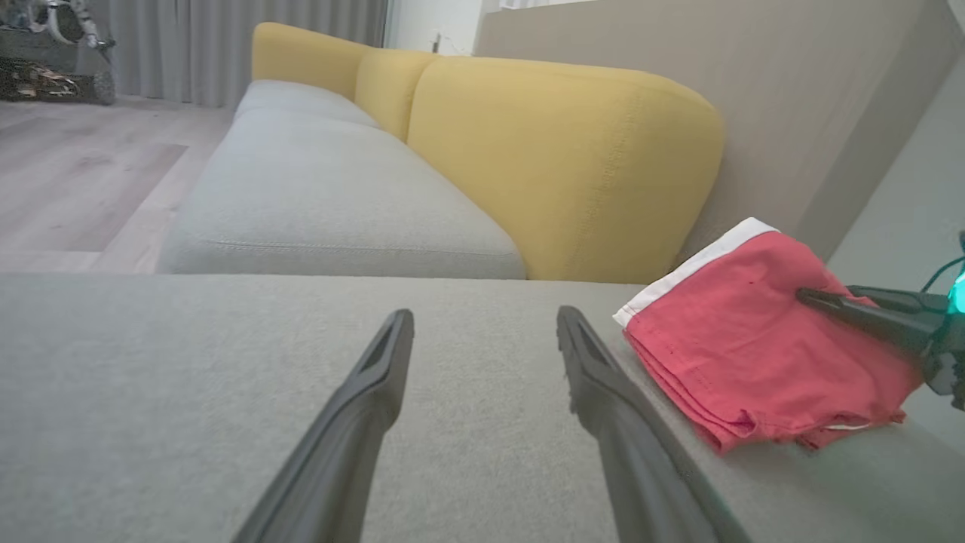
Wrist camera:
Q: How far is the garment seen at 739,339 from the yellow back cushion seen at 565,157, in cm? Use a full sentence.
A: The actual distance between the garment seen at 739,339 and the yellow back cushion seen at 565,157 is close to 47.5 cm.
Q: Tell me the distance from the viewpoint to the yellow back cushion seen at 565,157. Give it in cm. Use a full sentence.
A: Measured from the camera, the yellow back cushion seen at 565,157 is 66.7 cm away.
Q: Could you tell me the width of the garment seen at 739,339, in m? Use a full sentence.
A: The true width of the garment seen at 739,339 is 0.146 m.
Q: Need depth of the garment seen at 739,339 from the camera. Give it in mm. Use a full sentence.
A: The garment seen at 739,339 is at a depth of 285 mm.
